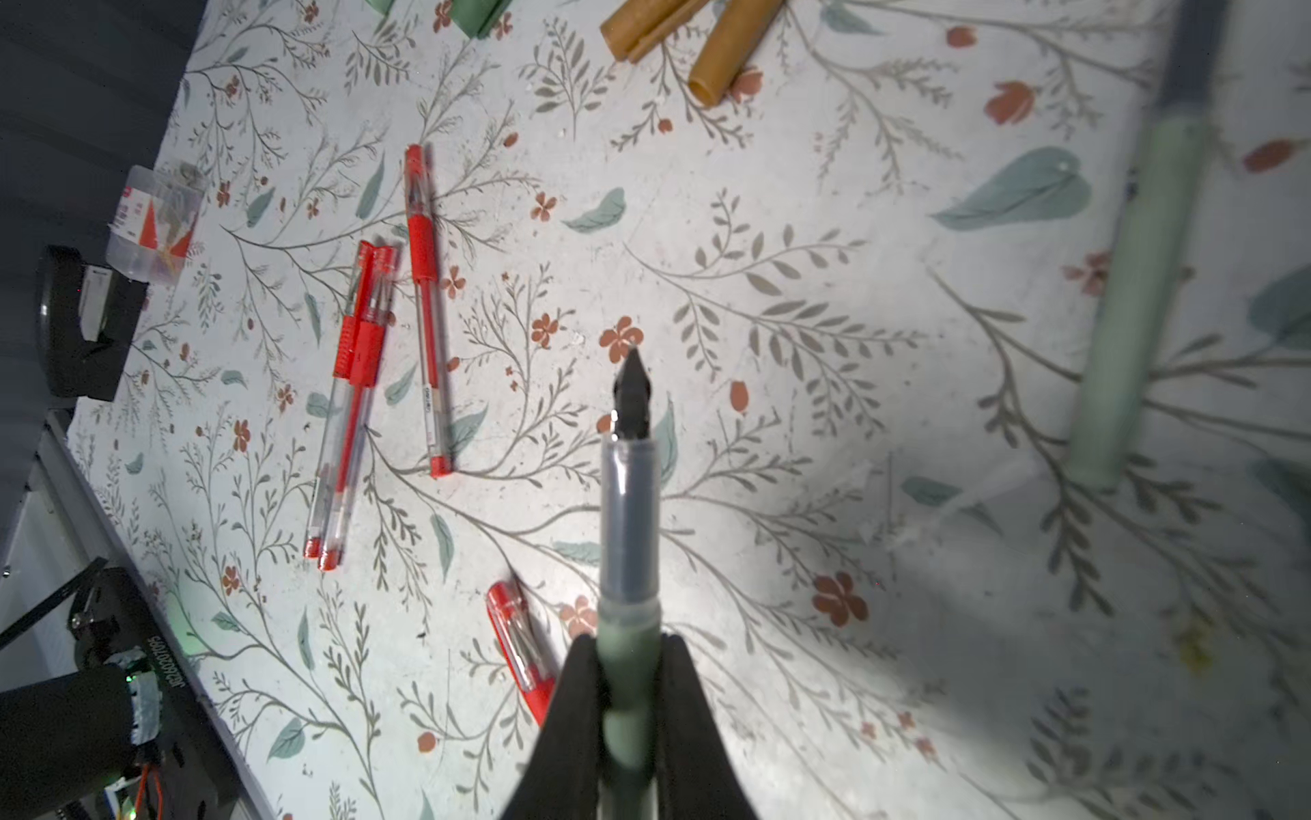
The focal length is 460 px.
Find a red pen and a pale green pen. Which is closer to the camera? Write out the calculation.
Red pen: pixel (416, 175), depth ≈ 21.9 cm
Pale green pen: pixel (1176, 141), depth ≈ 11.1 cm
Comparison: 11.1 < 21.9
Closer to the camera: pale green pen
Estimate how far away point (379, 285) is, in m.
0.225
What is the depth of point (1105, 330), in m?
0.112
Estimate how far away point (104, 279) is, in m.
0.331
